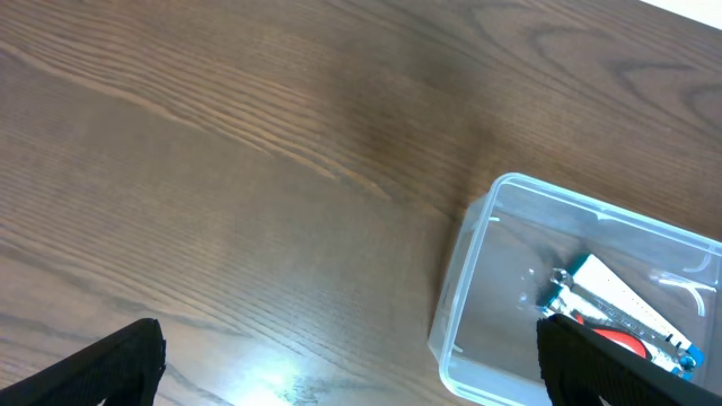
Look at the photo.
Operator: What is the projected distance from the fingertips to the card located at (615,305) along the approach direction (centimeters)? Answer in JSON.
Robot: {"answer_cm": 20.7}
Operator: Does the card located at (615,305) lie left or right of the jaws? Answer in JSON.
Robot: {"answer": "right"}
